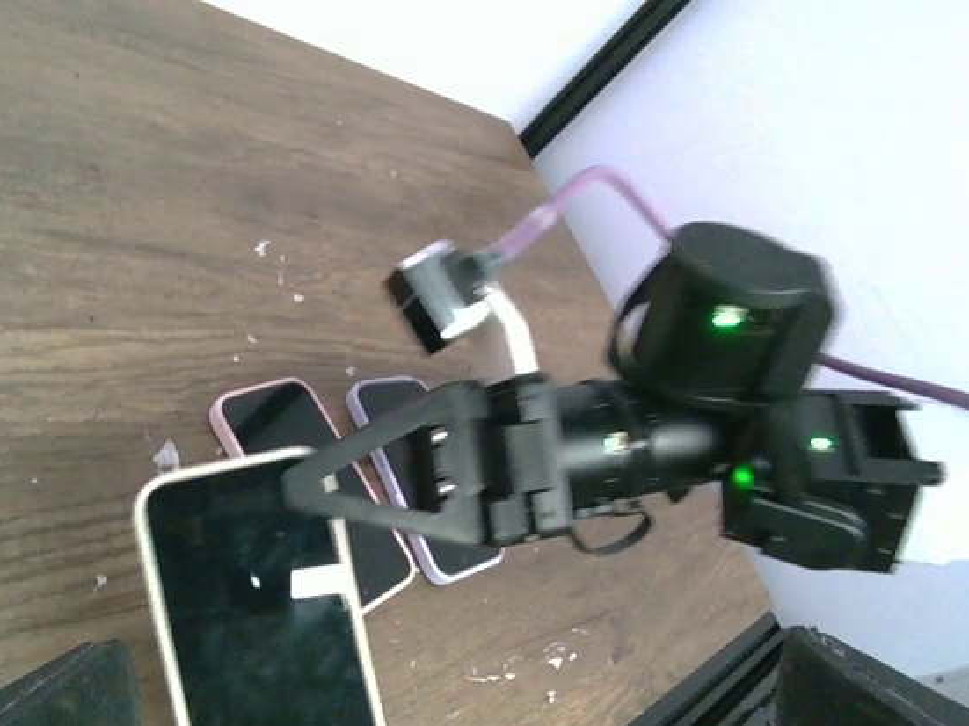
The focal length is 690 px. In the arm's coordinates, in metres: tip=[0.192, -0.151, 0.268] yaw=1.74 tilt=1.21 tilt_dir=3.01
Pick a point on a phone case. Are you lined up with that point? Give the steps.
Phone case: pixel (220, 466)
Where the gripper would land if lowered straight down: below the image
Gap right in the image ~ 0.005 m
Gap up in the image ~ 0.125 m
Image right, in the arm's axes = (cos(yaw), sin(yaw)) = (cos(1.74), sin(1.74)) = (-0.168, 0.986)
Image up, in the arm's axes = (-sin(yaw), cos(yaw)) = (-0.986, -0.168)
Move = gap right * image right + gap up * image up = 0.005 * (-0.168, 0.986) + 0.125 * (-0.986, -0.168) = (-0.124, -0.016) m
New position = tip + move = (0.192, -0.151) + (-0.124, -0.016) = (0.068, -0.167) m
Distance to move = sqrt((-0.124)**2 + (-0.016)**2) = 0.125 m
Lined up (within 0.02 m)? 0.125 >= 0.02, so no
